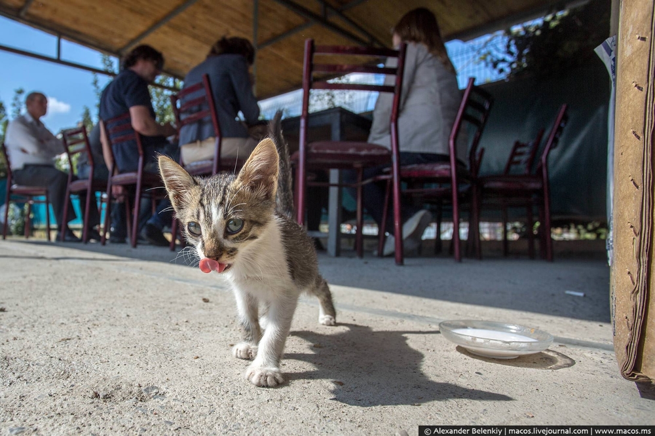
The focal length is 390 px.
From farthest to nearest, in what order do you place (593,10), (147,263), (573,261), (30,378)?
(593,10) → (573,261) → (147,263) → (30,378)

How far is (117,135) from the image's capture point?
4219 millimetres

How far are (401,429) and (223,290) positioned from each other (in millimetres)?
1629

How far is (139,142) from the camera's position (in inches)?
152

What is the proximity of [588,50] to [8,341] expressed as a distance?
6.50 meters

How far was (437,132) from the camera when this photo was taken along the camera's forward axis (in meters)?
3.59

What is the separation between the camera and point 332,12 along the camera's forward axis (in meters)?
5.86

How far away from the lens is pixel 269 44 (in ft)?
21.2

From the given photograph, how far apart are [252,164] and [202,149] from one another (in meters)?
2.52

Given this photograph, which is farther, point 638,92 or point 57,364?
point 57,364

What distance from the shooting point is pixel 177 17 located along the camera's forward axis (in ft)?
19.0

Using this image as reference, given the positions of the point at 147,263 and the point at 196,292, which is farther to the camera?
the point at 147,263

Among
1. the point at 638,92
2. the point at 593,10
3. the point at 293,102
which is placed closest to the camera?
the point at 638,92

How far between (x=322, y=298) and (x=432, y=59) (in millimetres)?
2934

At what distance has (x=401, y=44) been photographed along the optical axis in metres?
2.93

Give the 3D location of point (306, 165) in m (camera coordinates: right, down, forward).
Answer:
(-0.16, -0.40, 3.02)

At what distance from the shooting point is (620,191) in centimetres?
89

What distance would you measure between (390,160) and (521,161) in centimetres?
291

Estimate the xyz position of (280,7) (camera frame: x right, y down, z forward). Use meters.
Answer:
(-0.69, -3.05, 5.68)

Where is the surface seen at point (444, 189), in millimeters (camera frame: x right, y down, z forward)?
(1144, -279, 3828)

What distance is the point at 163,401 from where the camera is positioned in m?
0.90

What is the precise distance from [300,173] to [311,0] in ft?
13.0

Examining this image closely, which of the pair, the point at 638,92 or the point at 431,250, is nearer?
the point at 638,92
